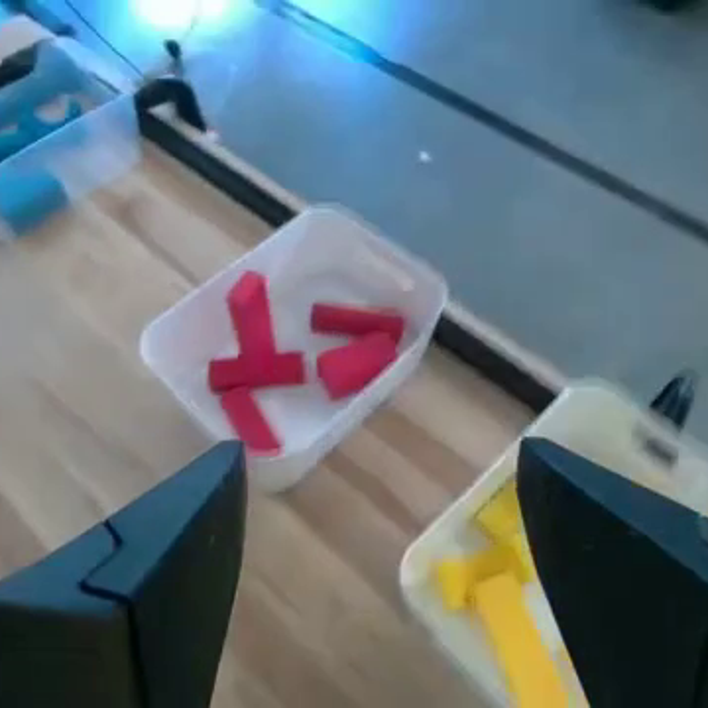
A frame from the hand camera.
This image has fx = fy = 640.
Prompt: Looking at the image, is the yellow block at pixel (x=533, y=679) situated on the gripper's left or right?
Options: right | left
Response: right

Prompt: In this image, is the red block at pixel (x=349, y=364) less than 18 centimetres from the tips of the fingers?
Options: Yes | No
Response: No

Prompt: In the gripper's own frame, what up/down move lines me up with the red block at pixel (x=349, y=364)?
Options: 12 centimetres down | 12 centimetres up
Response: 12 centimetres down

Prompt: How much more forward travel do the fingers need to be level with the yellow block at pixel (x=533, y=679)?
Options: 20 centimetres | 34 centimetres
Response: 20 centimetres

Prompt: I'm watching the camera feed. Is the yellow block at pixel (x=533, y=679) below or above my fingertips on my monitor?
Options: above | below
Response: below

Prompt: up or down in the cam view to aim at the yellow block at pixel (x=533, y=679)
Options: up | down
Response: down

